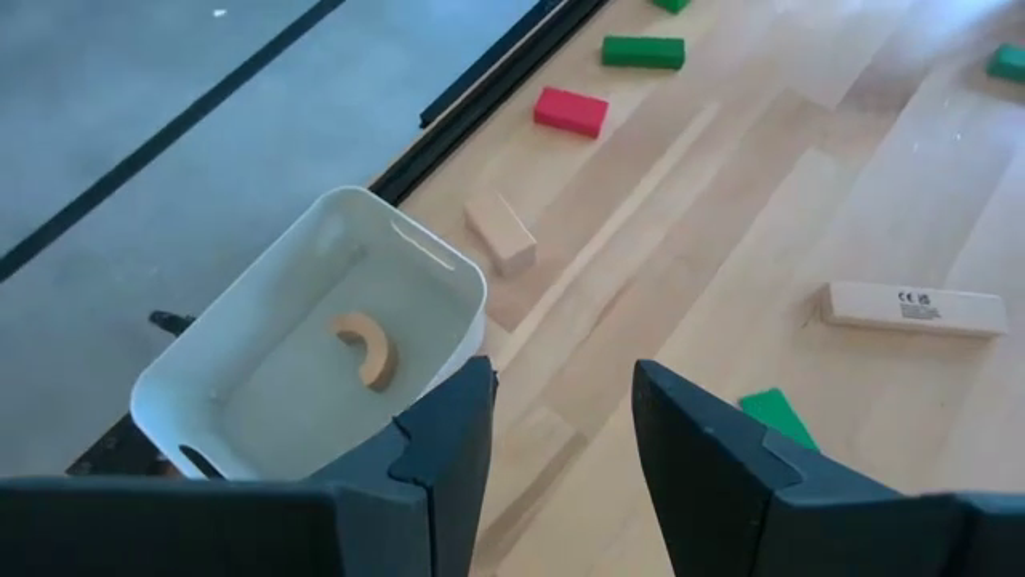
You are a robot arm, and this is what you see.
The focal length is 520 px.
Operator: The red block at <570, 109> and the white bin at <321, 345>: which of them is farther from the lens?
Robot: red block
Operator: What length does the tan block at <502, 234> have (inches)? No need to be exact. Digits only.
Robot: 3
